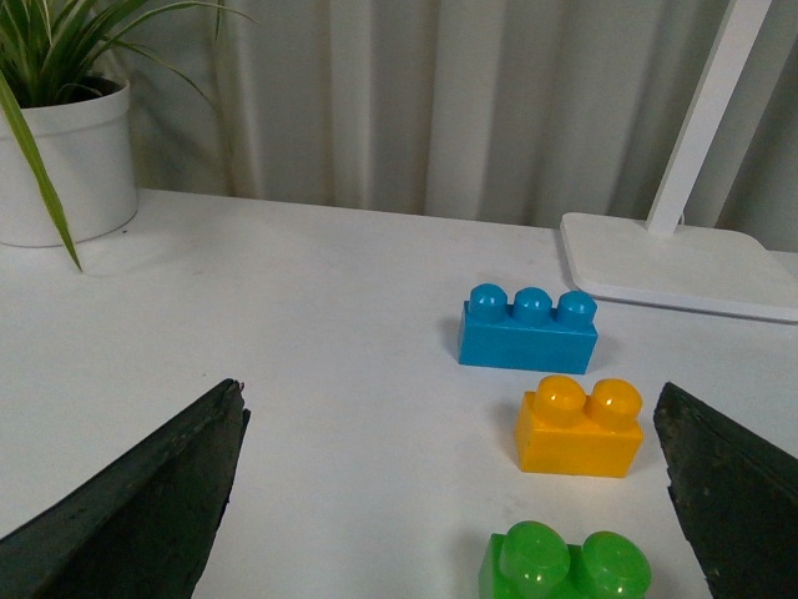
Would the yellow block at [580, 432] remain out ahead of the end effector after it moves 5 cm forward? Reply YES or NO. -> YES.
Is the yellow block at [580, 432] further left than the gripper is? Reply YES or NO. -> NO.
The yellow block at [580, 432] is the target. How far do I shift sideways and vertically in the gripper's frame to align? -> Right: 9.4 cm; down: 13.7 cm.
